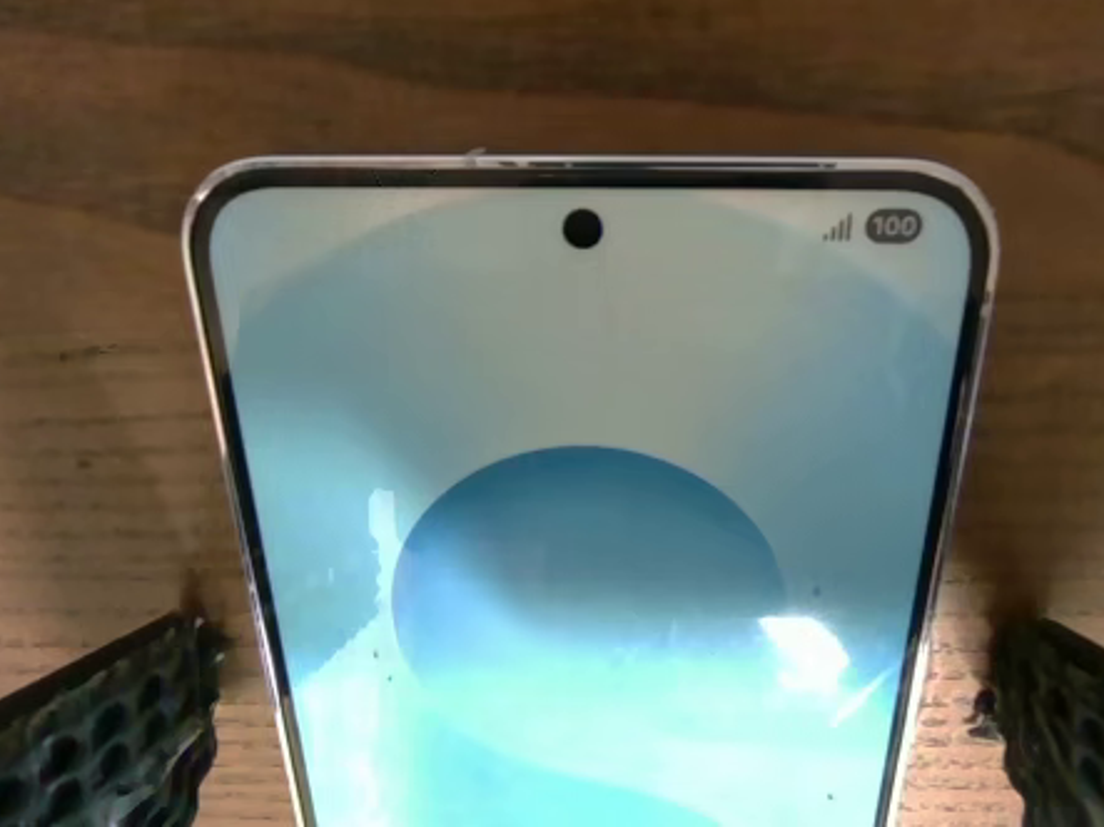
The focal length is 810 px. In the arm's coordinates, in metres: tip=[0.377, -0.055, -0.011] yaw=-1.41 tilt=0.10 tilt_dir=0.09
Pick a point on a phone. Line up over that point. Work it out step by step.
Phone: at (594, 374)
Spot straight below the gripper: (596, 666)
Gap right in the image ~ -0.001 m
Gap up in the image ~ 0.037 m
Image right, in the arm's axes = (cos(yaw), sin(yaw)) = (cos(-1.41), sin(-1.41)) = (0.160, -0.987)
Image up, in the arm's axes = (-sin(yaw), cos(yaw)) = (0.987, 0.160)
Move = gap right * image right + gap up * image up = -0.001 * (0.160, -0.987) + 0.037 * (0.987, 0.160) = (0.036, 0.007) m
New position = tip + move = (0.377, -0.055) + (0.036, 0.007) = (0.413, -0.048) m
Length of the move = sqrt(0.036**2 + 0.007**2) = 0.037 m
Lined up before moving (within 0.02 m)? 0.037 >= 0.02, so no
